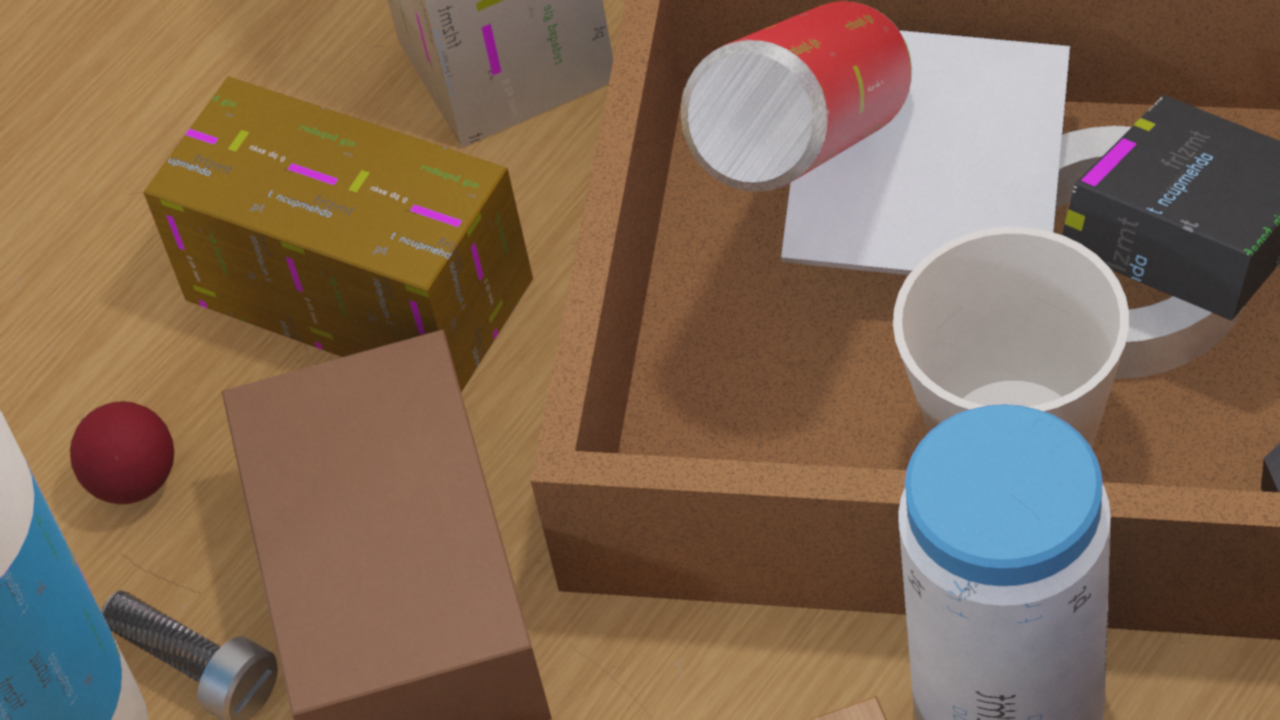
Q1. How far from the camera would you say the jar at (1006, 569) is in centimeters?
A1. Roughly 93.5cm.

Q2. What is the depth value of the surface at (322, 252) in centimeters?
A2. Roughly 113.5cm.

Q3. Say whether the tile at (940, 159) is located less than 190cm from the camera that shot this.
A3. Yes.

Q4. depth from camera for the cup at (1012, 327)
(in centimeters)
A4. Roughly 112.3cm.

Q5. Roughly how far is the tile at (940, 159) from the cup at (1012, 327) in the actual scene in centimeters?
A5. Roughly 7.9cm.

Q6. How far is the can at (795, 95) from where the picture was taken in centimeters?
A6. Roughly 103.1cm.

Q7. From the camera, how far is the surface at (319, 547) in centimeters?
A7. Roughly 107.9cm.

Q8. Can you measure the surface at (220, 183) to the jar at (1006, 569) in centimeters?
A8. Roughly 38.1cm.

